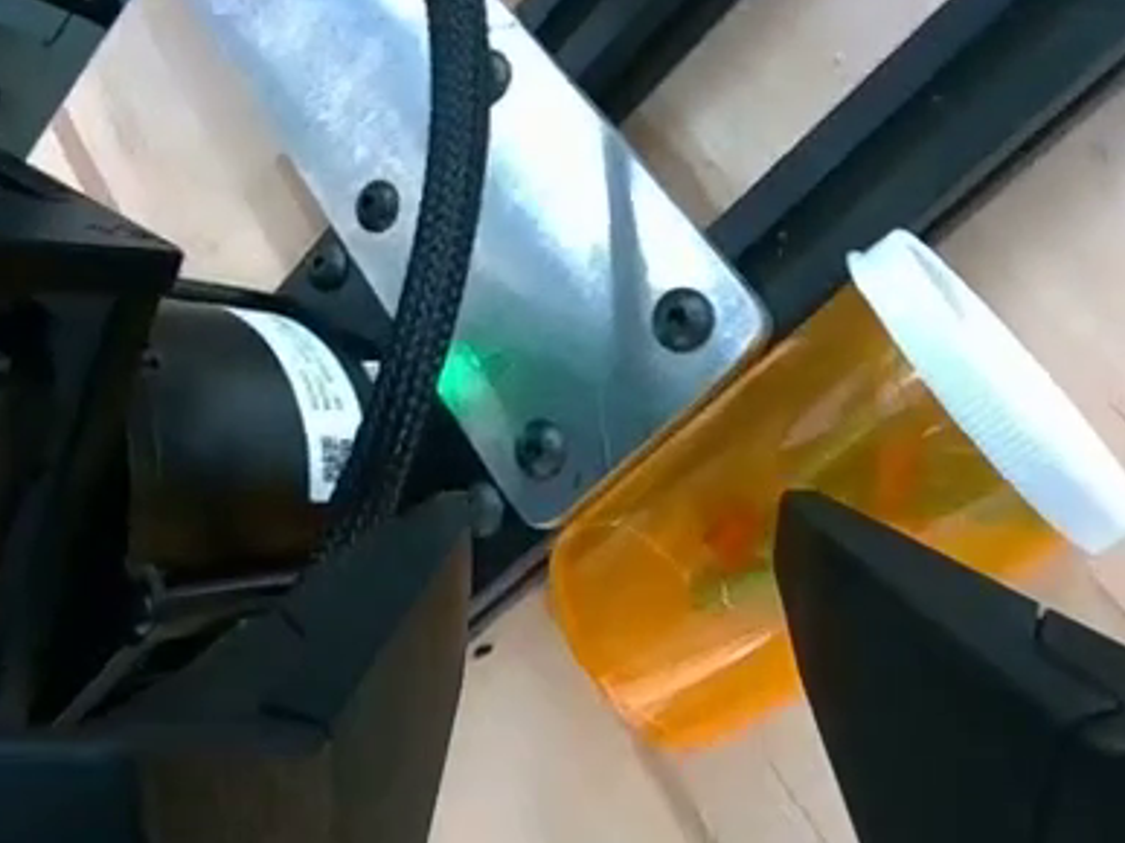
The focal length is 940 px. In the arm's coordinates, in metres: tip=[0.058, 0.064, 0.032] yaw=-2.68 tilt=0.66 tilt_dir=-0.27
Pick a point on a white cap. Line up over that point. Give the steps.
White cap: at (1082, 510)
Where the gripper would land: (699, 511)
Offset right in the image: about 0.045 m
Offset up in the image: about 0.002 m
Image right, in the arm's axes = (cos(yaw), sin(yaw)) = (cos(-2.68), sin(-2.68)) = (-0.895, -0.445)
Image up, in the arm's axes = (-sin(yaw), cos(yaw)) = (0.445, -0.895)
Move = offset right * image right + offset up * image up = 0.045 * (-0.895, -0.445) + 0.002 * (0.445, -0.895) = (-0.039, -0.022) m
Goal = tip + move = (0.058, 0.064) + (-0.039, -0.022) = (0.019, 0.042) m
Length of the move = sqrt((-0.039)^2 + (-0.022)^2) = 0.045 m
Already lined up (within 0.02 m)? 0.045 >= 0.02, so no
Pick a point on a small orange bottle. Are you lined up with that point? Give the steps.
Small orange bottle: at (896, 411)
Where the gripper would land: (699, 511)
Offset right in the image: about 0.025 m
Offset up in the image: about 0.013 m
Image right, in the arm's axes = (cos(yaw), sin(yaw)) = (cos(-2.68), sin(-2.68)) = (-0.895, -0.445)
Image up, in the arm's axes = (-sin(yaw), cos(yaw)) = (0.445, -0.895)
Move = offset right * image right + offset up * image up = 0.025 * (-0.895, -0.445) + 0.013 * (0.445, -0.895) = (-0.017, -0.023) m
Goal = tip + move = (0.058, 0.064) + (-0.017, -0.023) = (0.041, 0.041) m
Length of the move = sqrt((-0.017)^2 + (-0.023)^2) = 0.029 m
Lined up (within 0.02 m)? 0.029 >= 0.02, so no
